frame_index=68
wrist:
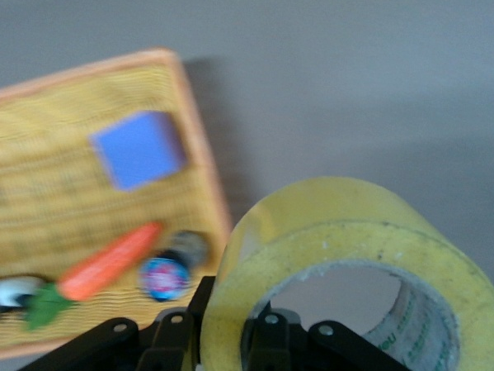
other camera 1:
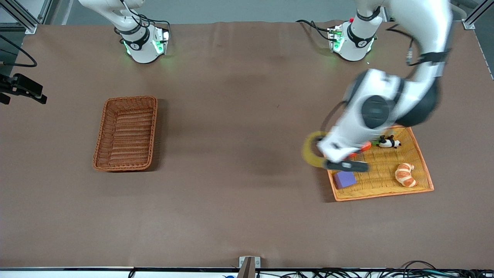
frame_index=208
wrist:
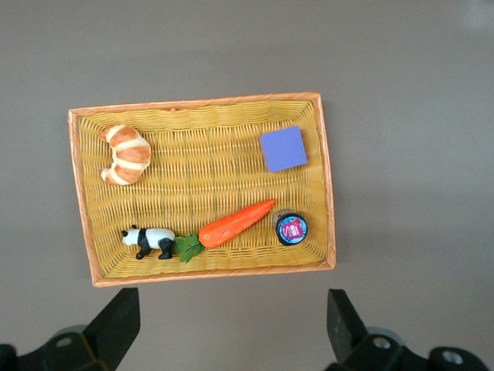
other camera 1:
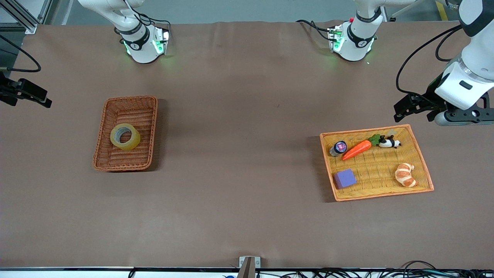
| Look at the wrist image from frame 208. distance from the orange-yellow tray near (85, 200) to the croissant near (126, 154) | 9.9 cm |
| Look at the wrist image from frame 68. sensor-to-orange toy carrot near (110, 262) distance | 37.3 cm |
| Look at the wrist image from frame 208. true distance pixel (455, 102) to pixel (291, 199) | 34.2 cm |
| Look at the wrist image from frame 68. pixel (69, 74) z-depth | 29.8 cm |
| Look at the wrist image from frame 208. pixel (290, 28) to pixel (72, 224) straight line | 51.5 cm |
